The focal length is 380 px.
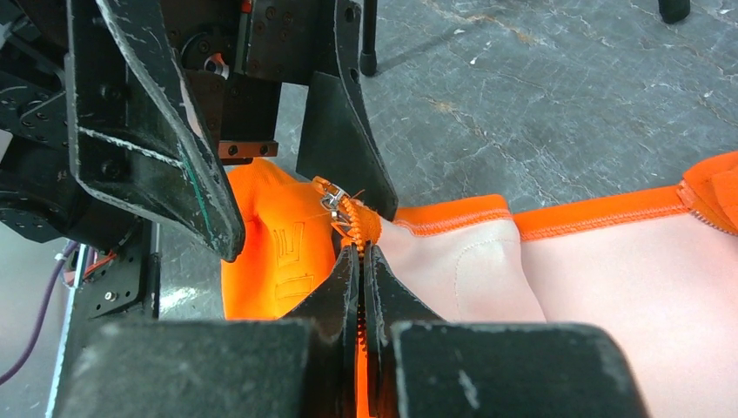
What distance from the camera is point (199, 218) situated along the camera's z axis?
12.4 centimetres

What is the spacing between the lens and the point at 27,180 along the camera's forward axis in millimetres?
314

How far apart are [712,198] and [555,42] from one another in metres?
0.184

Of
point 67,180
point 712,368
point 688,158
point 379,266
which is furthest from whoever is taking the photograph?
point 67,180

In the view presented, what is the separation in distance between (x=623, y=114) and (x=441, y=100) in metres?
0.145

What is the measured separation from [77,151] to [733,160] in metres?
0.335

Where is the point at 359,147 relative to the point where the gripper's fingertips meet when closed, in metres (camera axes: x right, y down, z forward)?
(-0.002, -0.048, 0.041)

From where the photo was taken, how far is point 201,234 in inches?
4.93

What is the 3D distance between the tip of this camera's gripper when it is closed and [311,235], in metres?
0.146

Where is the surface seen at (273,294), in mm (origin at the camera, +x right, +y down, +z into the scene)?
(-77, 70, 310)

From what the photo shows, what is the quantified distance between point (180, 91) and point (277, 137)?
0.970 feet

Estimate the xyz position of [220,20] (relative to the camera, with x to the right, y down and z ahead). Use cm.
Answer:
(-7.0, -9.1, 17.8)

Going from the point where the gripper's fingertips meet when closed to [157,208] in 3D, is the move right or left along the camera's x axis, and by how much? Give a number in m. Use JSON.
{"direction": "left", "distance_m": 0.076}

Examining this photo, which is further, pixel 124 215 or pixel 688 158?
pixel 124 215

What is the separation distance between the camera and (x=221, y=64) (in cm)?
18.5

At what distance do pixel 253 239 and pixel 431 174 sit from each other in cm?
16.4

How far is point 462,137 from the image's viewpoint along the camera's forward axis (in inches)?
12.81

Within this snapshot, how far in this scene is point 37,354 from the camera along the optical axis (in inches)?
16.07

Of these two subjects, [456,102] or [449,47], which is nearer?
[456,102]

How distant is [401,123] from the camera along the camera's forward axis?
0.358m

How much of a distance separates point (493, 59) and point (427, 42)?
3.06 inches

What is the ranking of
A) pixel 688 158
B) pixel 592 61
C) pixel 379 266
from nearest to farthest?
pixel 379 266 → pixel 688 158 → pixel 592 61

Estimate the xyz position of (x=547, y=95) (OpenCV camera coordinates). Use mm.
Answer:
(151, -96, 312)

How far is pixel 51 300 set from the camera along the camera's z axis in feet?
1.438

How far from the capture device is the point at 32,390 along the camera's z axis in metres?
0.387

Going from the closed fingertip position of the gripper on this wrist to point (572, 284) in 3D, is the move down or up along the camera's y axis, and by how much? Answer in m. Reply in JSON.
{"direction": "down", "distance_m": 0.031}

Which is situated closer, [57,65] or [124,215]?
[57,65]
